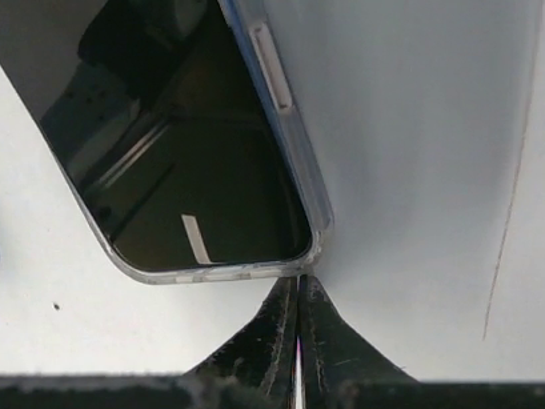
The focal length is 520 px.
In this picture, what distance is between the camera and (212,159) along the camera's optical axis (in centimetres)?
13.5

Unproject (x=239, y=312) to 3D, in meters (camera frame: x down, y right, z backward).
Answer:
(0.035, -0.011, -0.170)

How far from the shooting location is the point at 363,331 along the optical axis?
0.502ft

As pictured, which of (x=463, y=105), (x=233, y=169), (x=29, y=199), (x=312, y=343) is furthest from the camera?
(x=29, y=199)

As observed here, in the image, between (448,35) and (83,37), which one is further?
(83,37)

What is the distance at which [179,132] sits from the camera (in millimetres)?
135

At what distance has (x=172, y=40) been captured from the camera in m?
0.123

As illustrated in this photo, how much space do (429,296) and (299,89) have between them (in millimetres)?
65

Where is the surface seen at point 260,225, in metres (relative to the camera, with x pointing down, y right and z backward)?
(0.005, -0.003, -0.140)

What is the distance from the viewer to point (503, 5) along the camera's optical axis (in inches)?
4.00

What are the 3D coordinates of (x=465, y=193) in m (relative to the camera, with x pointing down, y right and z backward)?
(-0.003, 0.046, -0.121)

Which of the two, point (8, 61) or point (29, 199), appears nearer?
point (8, 61)

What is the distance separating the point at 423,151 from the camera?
12.1cm

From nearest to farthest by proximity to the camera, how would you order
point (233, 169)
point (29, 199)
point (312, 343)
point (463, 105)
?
1. point (312, 343)
2. point (463, 105)
3. point (233, 169)
4. point (29, 199)

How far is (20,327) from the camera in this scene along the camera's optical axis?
0.749 ft

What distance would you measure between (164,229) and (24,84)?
55 mm

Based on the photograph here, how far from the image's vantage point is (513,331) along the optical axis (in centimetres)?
13.2

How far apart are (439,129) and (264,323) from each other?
5.8cm

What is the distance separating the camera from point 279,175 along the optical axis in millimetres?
130

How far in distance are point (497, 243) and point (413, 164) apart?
0.093 feet

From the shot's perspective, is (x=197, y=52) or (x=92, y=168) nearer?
(x=197, y=52)

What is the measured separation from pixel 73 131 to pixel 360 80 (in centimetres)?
8.1

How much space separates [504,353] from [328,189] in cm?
6.6
